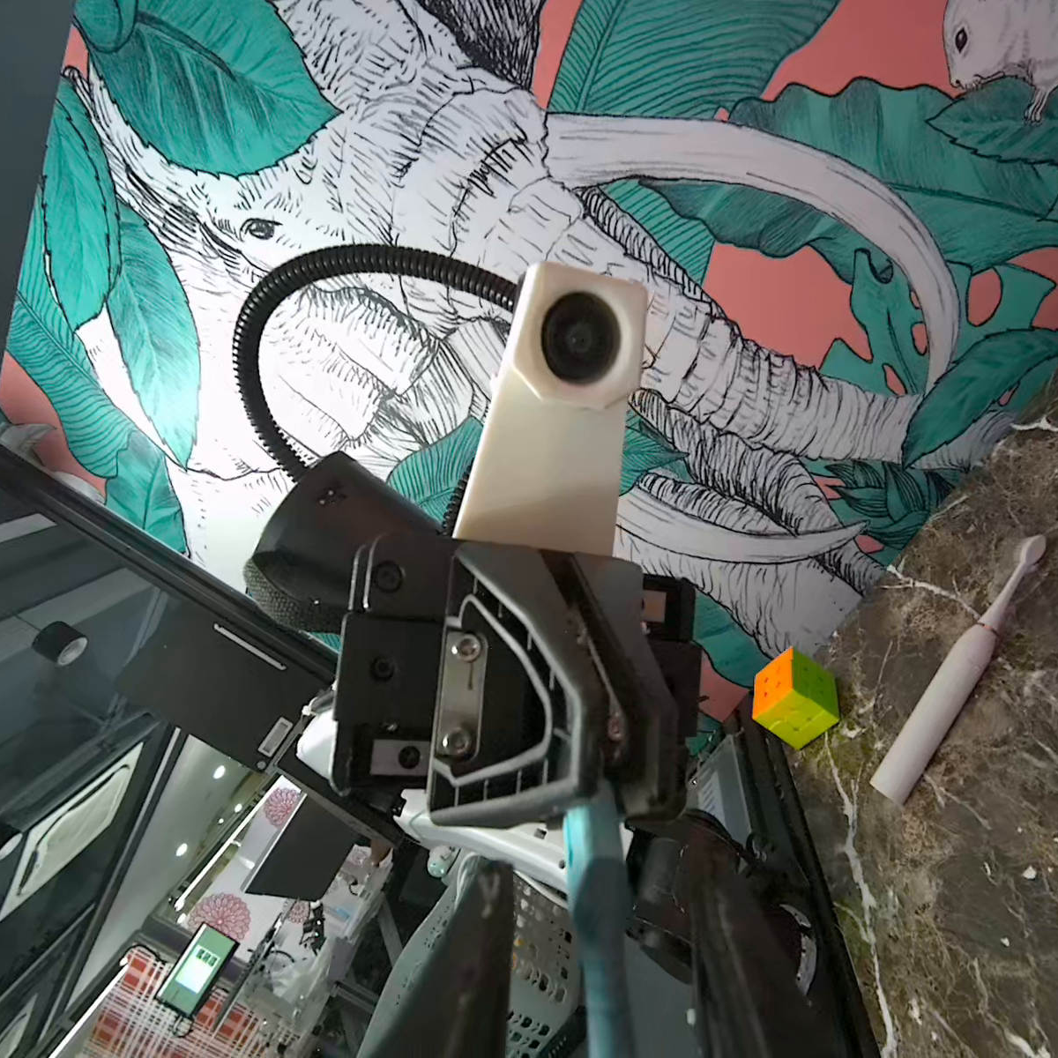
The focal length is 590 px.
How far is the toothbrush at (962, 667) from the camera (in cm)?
40.6
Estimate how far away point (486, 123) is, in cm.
54.8
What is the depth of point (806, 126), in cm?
53.7
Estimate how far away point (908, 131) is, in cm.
53.6
